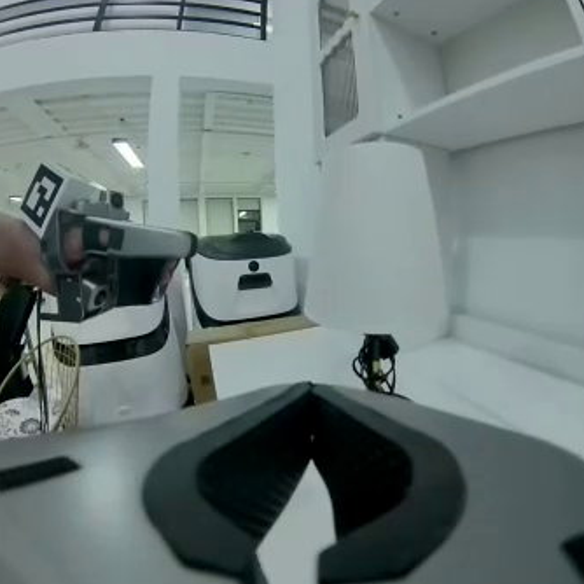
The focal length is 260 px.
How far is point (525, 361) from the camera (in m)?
0.476
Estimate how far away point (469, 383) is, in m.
0.435
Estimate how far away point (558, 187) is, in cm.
41.6
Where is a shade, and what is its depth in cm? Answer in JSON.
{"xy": [375, 280], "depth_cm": 22.9}
